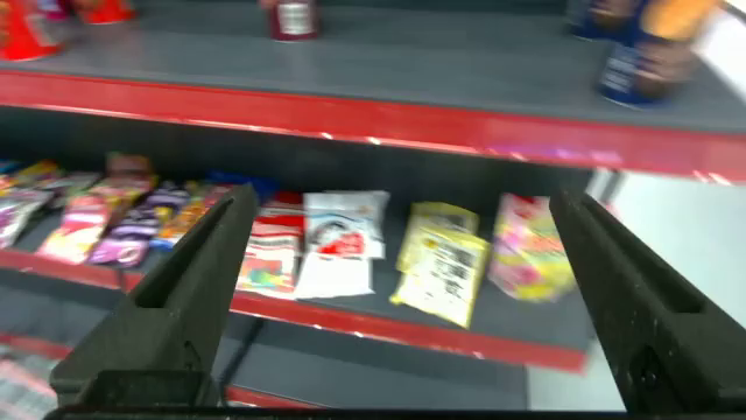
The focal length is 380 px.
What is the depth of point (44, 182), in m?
0.941
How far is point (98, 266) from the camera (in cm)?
74.6
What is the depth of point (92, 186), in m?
0.936
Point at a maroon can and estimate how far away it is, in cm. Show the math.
Position in the image: (288, 29)
Endpoints: (269, 20), (317, 20)
Size in the image = 317 - 269 = 48 px
Real size: about 5.8 cm
Distance = focal length * real size / size in the image = 380 * 5.8 / 48 = 45.9 cm
